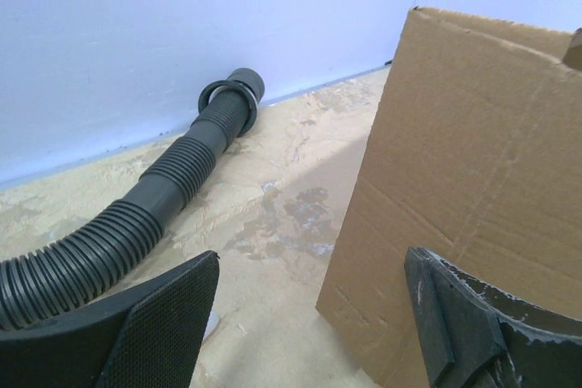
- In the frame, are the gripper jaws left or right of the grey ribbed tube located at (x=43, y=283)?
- Right.
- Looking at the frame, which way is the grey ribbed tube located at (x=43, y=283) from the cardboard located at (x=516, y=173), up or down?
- Down.
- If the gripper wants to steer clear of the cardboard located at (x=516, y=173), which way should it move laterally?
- Left.
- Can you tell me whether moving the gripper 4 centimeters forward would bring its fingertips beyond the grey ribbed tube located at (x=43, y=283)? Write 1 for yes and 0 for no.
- 1
